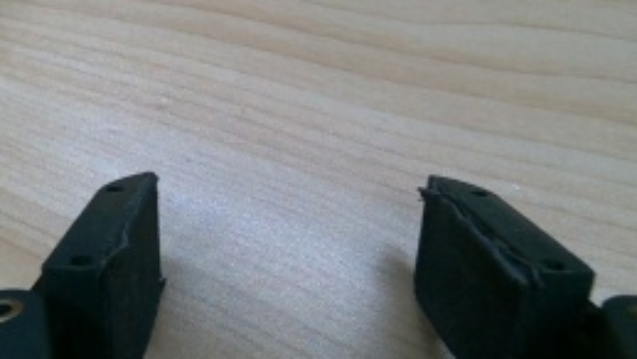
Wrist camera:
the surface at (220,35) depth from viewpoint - 14.0 centimetres
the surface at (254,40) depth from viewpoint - 14.0 centimetres
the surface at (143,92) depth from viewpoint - 12.7 centimetres
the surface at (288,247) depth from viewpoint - 11.1 centimetres
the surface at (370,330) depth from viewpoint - 10.4 centimetres
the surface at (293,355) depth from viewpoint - 9.9 centimetres
